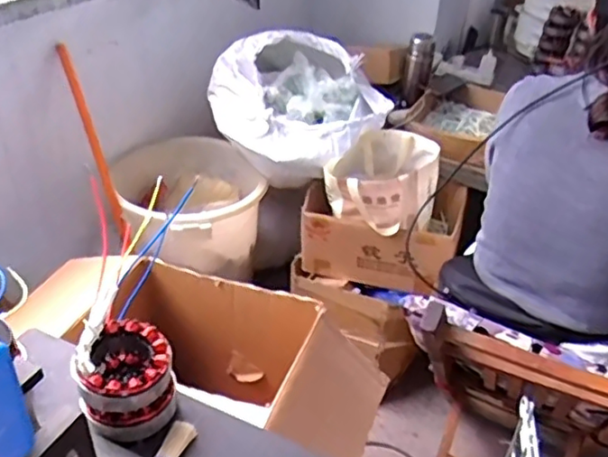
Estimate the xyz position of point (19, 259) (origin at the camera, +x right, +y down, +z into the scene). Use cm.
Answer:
(-65.0, 7.1, 141.9)

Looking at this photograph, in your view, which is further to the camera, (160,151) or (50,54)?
(160,151)

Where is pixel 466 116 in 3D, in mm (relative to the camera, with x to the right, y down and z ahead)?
(441, -304, 1681)

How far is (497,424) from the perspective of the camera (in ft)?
5.07

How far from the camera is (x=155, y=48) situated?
1.69m

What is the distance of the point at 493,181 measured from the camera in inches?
43.48

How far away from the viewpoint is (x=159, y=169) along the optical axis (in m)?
1.80

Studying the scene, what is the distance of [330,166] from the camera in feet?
4.75

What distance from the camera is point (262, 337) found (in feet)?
4.14

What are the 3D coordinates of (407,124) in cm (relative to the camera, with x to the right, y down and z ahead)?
(25.5, -25.7, 153.0)

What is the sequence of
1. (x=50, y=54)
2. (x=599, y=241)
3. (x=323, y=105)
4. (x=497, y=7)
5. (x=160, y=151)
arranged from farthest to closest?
(x=497, y=7) → (x=160, y=151) → (x=323, y=105) → (x=50, y=54) → (x=599, y=241)

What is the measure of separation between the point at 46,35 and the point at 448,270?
3.259 ft

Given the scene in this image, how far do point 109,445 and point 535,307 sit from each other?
0.80 meters

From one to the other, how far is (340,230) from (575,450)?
0.74 m

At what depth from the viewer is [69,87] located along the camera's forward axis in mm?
1427

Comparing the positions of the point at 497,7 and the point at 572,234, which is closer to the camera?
the point at 572,234

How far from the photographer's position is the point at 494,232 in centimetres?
111.7

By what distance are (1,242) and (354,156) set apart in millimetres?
828

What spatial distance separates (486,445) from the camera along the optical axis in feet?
5.07

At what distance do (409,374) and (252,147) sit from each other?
684 mm

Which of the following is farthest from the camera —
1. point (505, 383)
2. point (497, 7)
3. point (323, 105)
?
point (497, 7)

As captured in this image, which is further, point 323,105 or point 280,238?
point 280,238

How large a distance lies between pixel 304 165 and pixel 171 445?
984 mm
